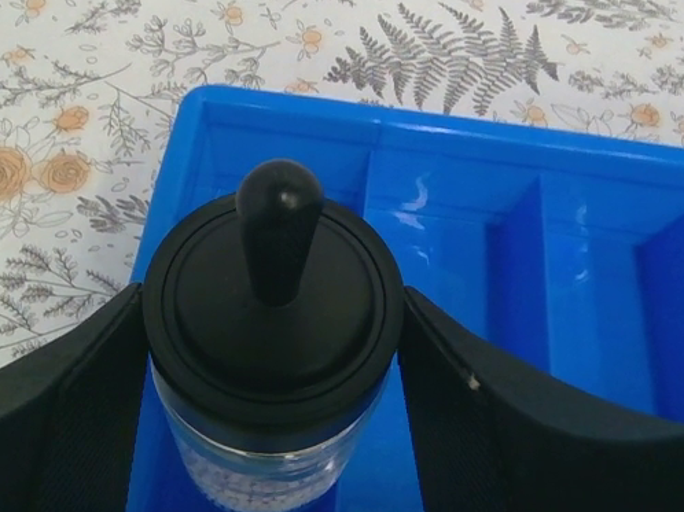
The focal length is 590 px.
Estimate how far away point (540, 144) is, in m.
0.27
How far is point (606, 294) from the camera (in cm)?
31.9
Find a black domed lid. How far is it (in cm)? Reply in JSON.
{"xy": [272, 279], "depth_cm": 12.1}
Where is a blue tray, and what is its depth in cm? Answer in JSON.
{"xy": [653, 265], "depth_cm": 31.5}
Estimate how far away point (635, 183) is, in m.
0.28
